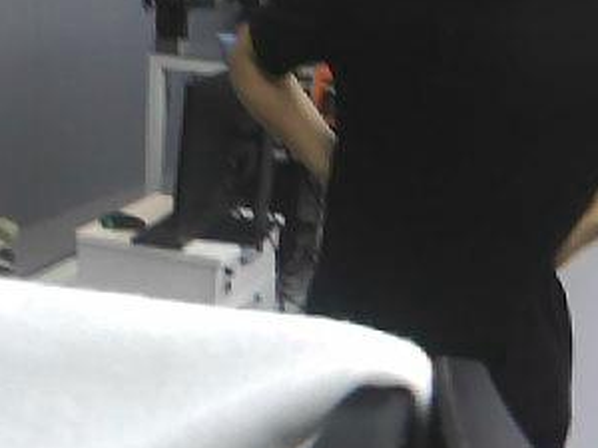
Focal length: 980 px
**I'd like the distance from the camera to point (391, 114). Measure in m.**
From the viewpoint of this photo, point (391, 114) is 1.056 meters away.

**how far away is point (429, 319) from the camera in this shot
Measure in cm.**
The z-distance from the camera to point (429, 319) is 112.5 centimeters.

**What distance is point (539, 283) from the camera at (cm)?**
Along the camera's viewing axis, point (539, 283) is 108.9 centimeters out.

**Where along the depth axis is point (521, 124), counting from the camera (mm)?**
In camera coordinates, point (521, 124) has a depth of 987 millimeters.

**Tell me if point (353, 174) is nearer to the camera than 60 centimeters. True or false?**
False

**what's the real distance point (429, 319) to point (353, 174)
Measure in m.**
The 3D distance between point (429, 319) and point (353, 174) comes to 0.188 meters.

